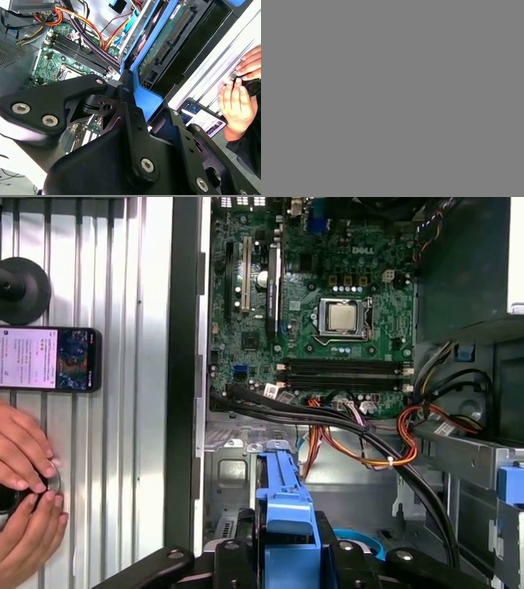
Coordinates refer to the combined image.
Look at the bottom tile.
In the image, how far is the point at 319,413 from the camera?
32.7 centimetres

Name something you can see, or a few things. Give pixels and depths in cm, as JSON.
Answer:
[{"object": "phone", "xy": [49, 358], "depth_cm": 39.1}]

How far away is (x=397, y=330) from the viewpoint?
1.277ft

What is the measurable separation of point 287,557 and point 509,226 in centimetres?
29.6

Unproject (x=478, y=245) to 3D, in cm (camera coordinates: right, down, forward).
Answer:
(19.2, -13.6, 28.6)

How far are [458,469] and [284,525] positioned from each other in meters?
0.24

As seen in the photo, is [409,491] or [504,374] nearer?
[409,491]

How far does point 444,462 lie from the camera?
0.32 meters

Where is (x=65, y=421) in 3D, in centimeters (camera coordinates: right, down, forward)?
(-25.0, 3.1, 40.7)

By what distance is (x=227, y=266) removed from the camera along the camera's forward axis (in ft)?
1.26

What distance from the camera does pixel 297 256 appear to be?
0.39 m

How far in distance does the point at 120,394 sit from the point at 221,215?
253 mm

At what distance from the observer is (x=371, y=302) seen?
386mm

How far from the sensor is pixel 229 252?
38.2 cm

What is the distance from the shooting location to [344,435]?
40.8cm

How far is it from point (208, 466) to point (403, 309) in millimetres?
306

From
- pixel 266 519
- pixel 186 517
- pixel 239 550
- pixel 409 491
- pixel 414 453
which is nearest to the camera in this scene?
pixel 239 550

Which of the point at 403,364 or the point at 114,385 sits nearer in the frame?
the point at 403,364
